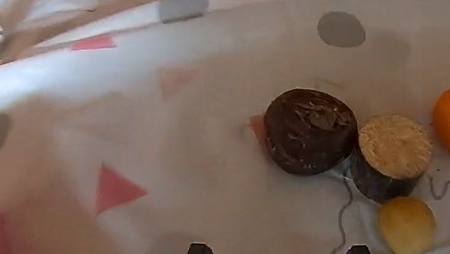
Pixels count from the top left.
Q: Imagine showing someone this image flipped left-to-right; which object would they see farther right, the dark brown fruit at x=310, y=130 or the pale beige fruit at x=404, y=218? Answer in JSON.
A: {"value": "the dark brown fruit"}
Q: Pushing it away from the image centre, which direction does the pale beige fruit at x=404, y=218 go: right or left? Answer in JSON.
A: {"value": "right"}
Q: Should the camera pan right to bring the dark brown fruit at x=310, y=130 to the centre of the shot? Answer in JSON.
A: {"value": "yes"}
